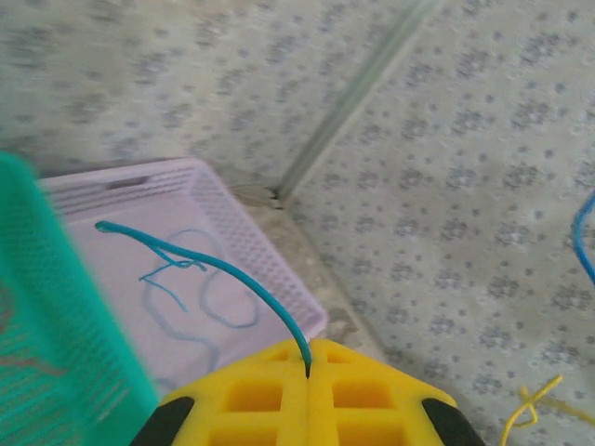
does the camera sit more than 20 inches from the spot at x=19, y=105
No.

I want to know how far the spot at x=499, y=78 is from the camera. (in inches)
20.7 inches.

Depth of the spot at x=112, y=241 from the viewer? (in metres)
0.509 metres.

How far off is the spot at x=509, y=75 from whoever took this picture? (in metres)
0.518 metres.

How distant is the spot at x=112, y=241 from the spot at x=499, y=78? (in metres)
0.603 metres.

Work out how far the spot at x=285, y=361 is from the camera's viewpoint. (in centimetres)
7.7 centimetres.

